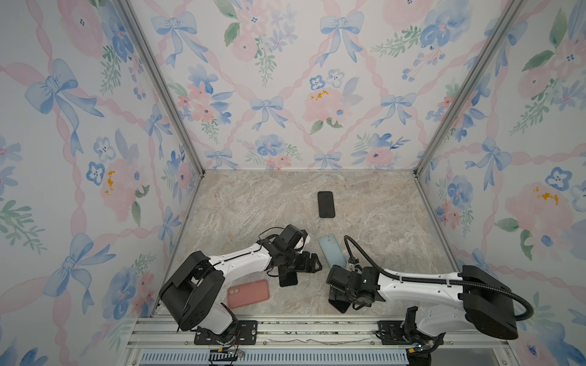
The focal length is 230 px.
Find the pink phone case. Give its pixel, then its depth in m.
(256, 291), 0.854 m
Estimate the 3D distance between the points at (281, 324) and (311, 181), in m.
0.669
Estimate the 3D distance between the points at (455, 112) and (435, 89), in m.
0.139
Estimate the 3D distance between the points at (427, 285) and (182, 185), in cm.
106.2
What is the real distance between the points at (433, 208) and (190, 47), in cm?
125.9
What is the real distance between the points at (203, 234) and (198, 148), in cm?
44.7
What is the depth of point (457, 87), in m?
0.918
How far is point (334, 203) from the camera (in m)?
1.101
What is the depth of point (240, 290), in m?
0.848
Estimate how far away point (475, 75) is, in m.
0.848
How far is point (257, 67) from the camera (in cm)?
86.4
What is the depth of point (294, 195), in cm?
113.3
